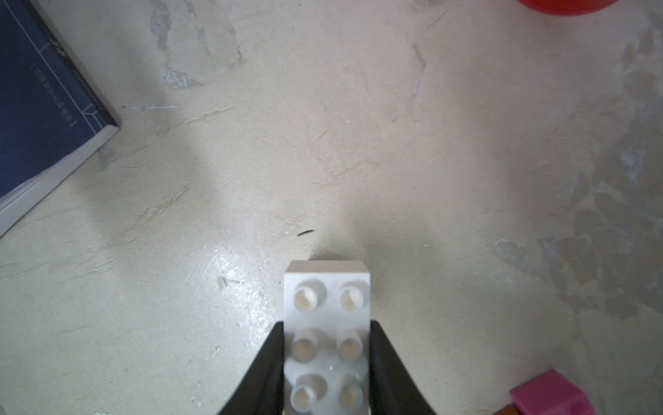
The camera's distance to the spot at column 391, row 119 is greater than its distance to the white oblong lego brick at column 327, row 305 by 6.2 cm.
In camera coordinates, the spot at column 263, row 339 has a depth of 15.8 cm.
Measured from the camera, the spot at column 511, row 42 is 15.1 cm away.
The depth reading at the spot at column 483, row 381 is 15.1 cm.
